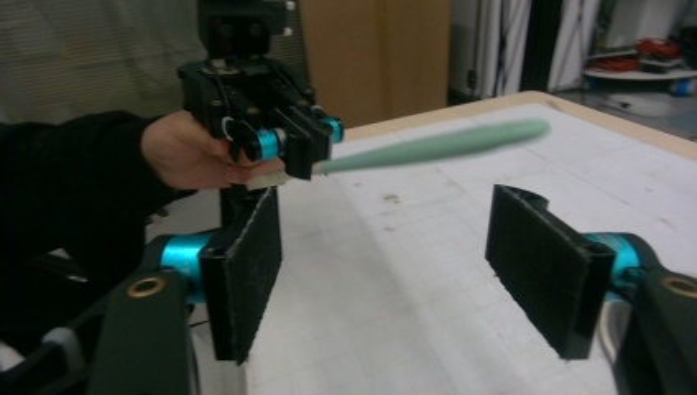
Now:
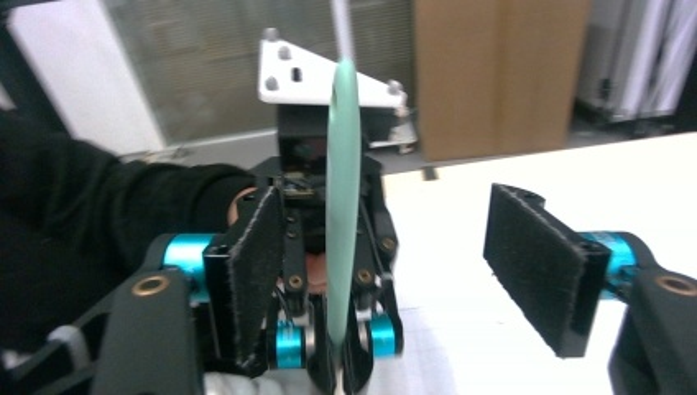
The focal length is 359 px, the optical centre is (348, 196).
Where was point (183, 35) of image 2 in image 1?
[37, 37]
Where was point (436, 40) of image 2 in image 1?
[322, 37]
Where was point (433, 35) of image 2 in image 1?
[319, 33]
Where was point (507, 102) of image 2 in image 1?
[393, 94]
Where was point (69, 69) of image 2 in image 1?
out of view
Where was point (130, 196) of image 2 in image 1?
[3, 157]
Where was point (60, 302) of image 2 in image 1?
out of view
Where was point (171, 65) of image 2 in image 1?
[25, 72]
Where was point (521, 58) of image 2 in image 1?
[400, 53]
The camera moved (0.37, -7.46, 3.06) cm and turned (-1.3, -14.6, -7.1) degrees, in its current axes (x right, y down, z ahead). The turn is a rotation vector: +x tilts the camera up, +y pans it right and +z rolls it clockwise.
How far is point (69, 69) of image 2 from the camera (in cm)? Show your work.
Match in image 1: out of view, so can't triangulate
Depth ≈ 218.9 cm
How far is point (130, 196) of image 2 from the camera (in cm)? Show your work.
Match in image 1: (3, 157)
Lens distortion: small
Without the rotation = (3, 157) rotated by (1.3, 14.6, 7.1) degrees = (152, 126)
Disparity in y = 126 - 196 = -70 px
Pixels from centre = 126 - 196 = -70 px
Depth = (focal length × move down - pixels from centre × move ahead) / disparity = (359 × (-7.46) - (-70) × 3.06) / (-70) = (-2678.14 - (-214.2)) / (-70) = -2463.94 / (-70) = 35.2 cm
